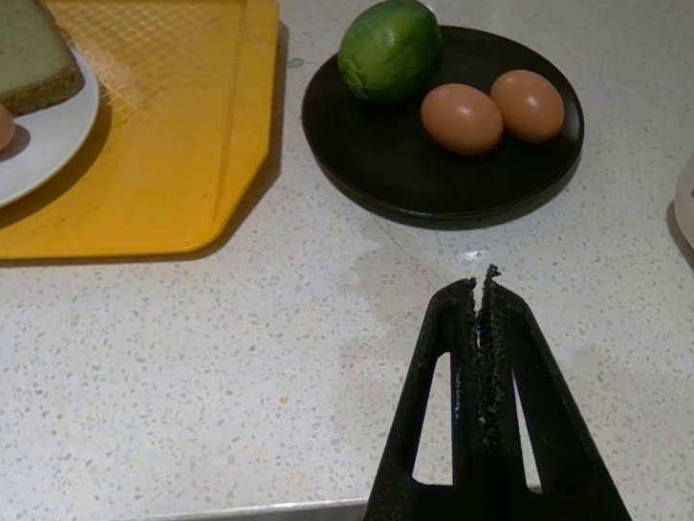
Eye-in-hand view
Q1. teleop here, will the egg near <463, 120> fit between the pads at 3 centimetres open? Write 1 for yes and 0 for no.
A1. 0

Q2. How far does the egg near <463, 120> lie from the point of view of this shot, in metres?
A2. 0.411 metres

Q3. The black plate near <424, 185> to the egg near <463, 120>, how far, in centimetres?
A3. 4.9 centimetres

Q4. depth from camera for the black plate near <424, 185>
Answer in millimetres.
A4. 421 millimetres

